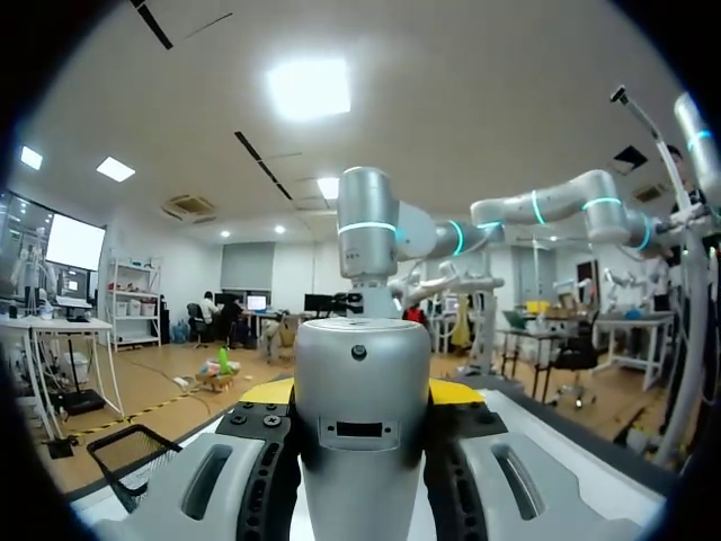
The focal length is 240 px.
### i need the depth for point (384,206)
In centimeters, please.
Approximately 37.6 centimeters.

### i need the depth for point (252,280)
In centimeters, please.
I'd estimate 486.0 centimeters.

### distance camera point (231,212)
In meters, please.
3.736 meters or so.

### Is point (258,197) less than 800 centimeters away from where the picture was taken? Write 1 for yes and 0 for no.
1

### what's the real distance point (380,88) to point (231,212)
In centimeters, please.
About 344.1 centimeters, straight-line.

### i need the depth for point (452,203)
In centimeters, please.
356.1 centimeters.

